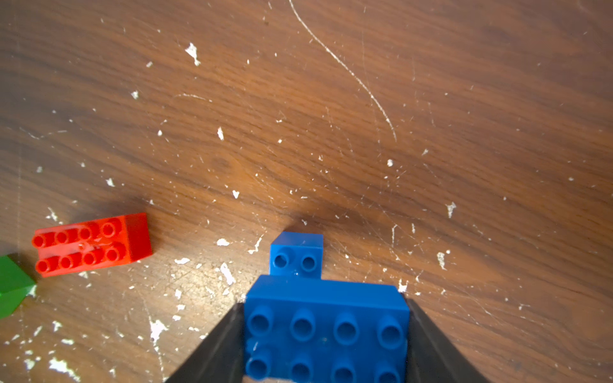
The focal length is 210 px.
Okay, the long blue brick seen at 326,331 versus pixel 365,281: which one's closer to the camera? The long blue brick seen at 326,331.
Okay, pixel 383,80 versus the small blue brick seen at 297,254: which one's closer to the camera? The small blue brick seen at 297,254.
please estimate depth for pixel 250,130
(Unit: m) 0.166 m.
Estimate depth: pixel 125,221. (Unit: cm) 14.8 cm.
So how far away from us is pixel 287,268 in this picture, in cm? 12.7 cm.
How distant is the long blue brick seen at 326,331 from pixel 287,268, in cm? 5.5 cm.
